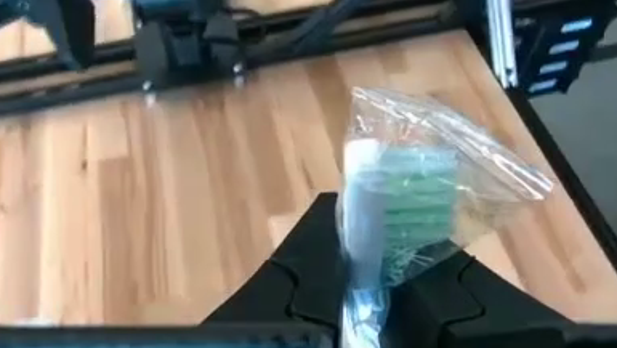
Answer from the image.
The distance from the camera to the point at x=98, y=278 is 49.9 cm.
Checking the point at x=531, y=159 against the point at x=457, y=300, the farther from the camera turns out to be the point at x=531, y=159.
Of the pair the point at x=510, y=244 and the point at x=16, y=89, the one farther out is the point at x=16, y=89.
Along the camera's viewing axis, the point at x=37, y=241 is 51.8 cm out.
